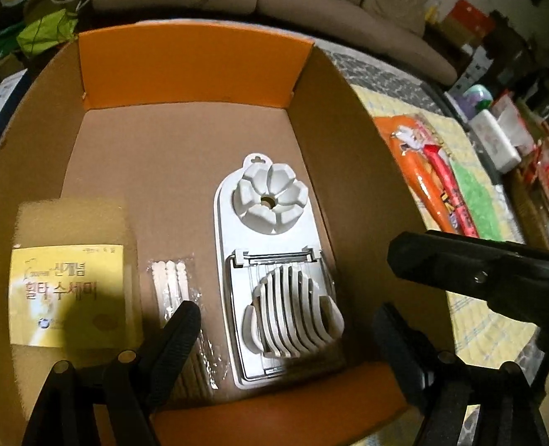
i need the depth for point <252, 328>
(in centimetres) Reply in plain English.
I'd estimate 14.9 centimetres.
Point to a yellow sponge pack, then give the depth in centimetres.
<69, 292>, 8.7 centimetres
